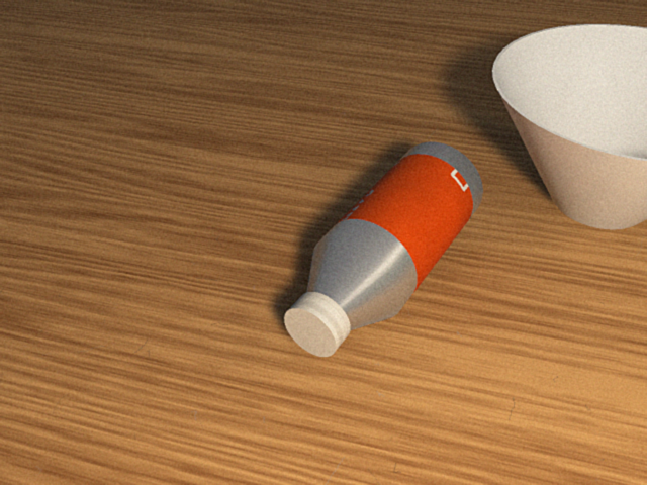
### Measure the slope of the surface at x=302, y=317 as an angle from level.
approx. 90°

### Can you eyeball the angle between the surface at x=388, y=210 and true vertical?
approx. 86°

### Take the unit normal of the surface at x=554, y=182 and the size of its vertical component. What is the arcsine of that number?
approx. 32°

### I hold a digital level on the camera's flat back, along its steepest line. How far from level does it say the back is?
approx. 49°

